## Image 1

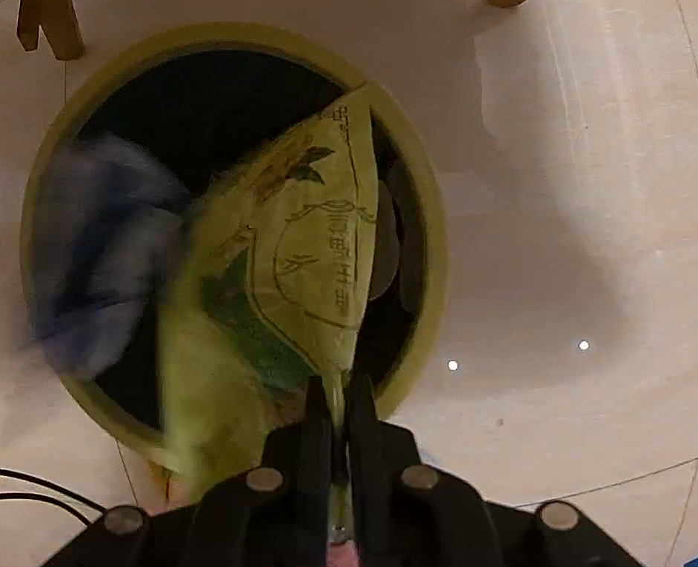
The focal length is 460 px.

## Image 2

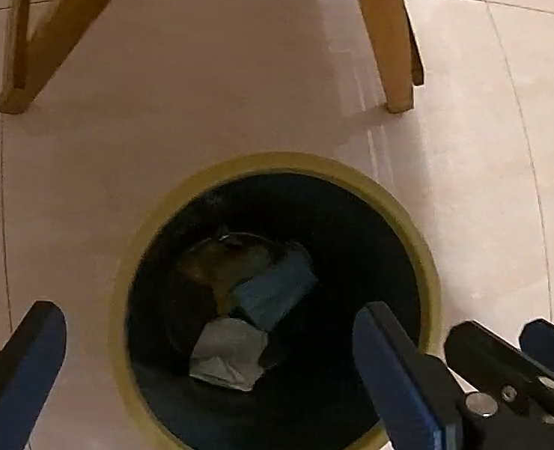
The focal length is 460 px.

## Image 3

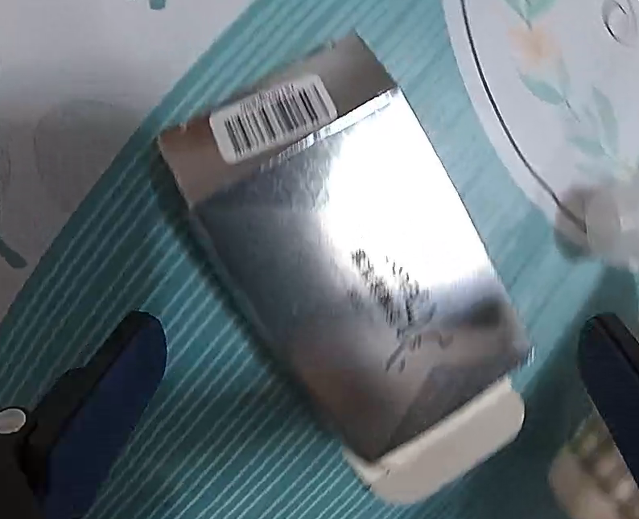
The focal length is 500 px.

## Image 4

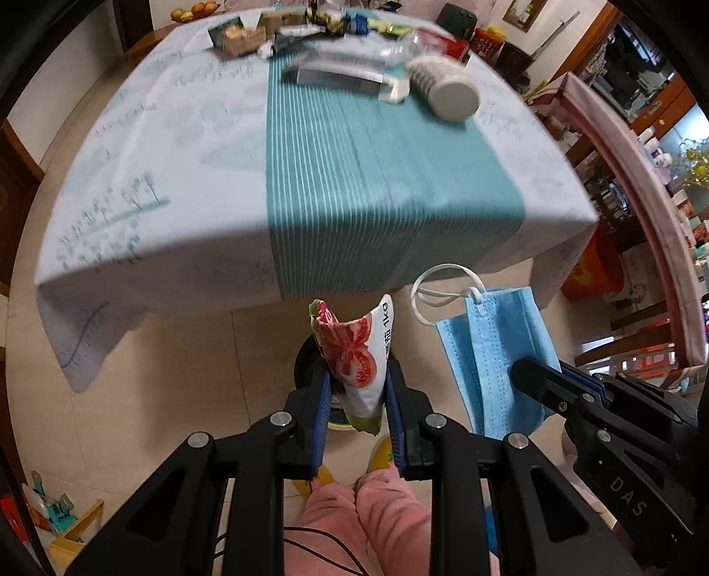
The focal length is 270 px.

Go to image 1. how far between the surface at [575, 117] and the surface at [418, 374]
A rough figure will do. 14 inches
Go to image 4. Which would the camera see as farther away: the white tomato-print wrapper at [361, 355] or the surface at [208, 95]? The surface at [208, 95]
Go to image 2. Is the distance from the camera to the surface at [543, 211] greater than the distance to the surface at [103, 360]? Yep
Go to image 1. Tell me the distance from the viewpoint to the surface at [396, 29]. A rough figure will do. 16 inches
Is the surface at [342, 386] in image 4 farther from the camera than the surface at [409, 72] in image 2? Nope
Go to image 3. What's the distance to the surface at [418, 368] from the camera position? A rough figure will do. 5 inches
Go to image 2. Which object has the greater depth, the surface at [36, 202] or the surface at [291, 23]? The surface at [291, 23]
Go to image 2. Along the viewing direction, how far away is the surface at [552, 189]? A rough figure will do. 26 inches
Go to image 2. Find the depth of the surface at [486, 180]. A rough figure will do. 25 inches
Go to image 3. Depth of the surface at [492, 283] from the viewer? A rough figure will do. 5 inches
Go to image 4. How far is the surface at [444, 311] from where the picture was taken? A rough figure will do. 35 inches
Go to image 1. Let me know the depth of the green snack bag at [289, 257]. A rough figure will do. 5 inches
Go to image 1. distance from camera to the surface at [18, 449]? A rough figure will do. 21 inches
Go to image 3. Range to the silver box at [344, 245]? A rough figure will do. 4 inches
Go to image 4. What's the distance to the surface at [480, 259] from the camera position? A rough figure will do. 11 inches
